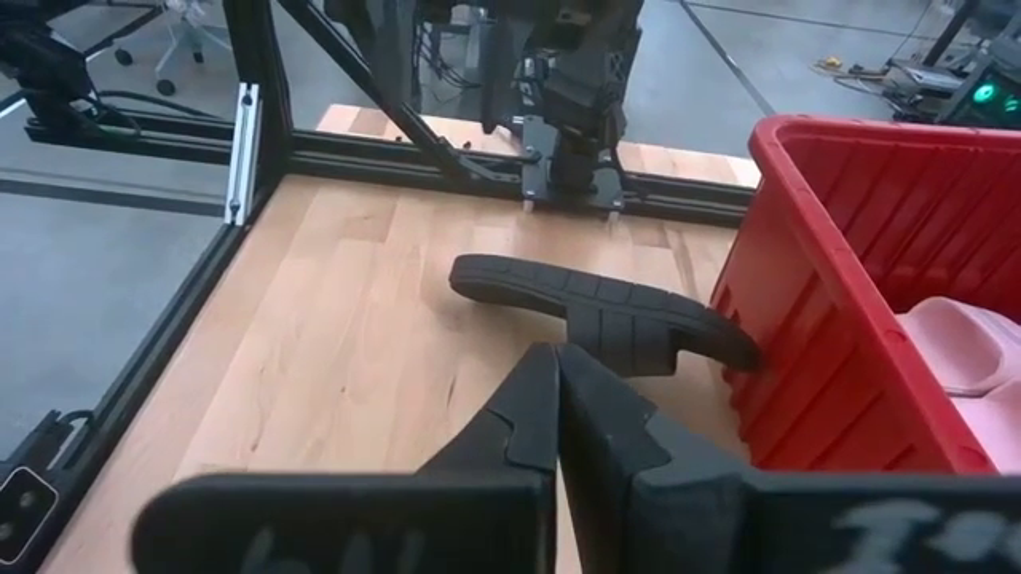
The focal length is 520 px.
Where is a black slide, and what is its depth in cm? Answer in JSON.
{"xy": [599, 311], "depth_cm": 39.2}
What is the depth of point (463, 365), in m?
0.46
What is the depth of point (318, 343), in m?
0.46
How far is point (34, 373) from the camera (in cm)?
132.0
